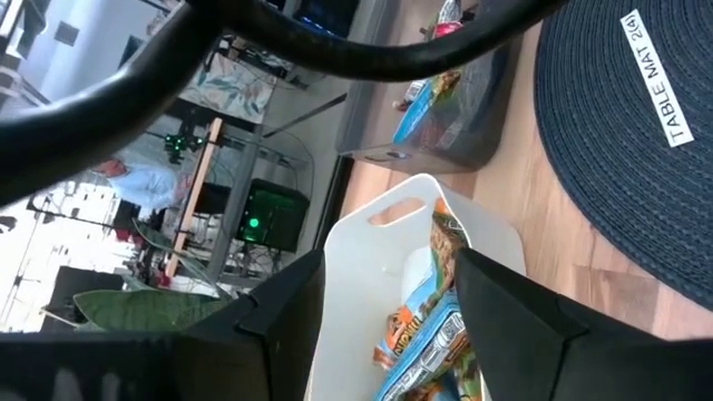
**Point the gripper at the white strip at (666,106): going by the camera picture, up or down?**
up

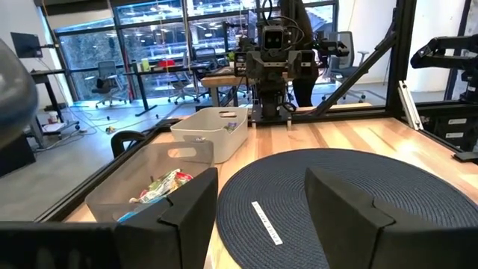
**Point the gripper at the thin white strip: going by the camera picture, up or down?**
down

